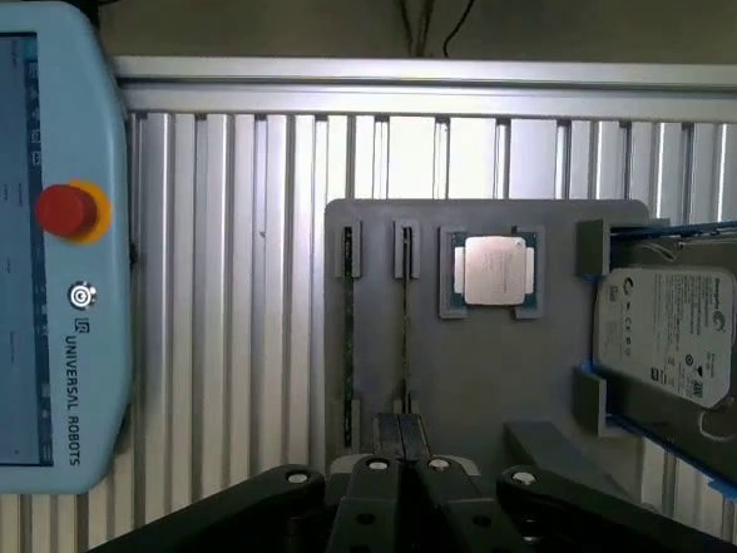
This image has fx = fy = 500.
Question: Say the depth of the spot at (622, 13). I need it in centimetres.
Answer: Estimated at 115.0 cm.

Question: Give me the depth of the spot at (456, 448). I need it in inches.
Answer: It's about 12.7 in away.

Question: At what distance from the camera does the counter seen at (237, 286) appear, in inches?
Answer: I'd say 13.1 in.

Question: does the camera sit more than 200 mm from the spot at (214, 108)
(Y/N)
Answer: Y.

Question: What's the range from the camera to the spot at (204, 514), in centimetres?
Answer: Estimated at 8.7 cm.

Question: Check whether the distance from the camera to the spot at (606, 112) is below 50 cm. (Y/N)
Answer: Y.

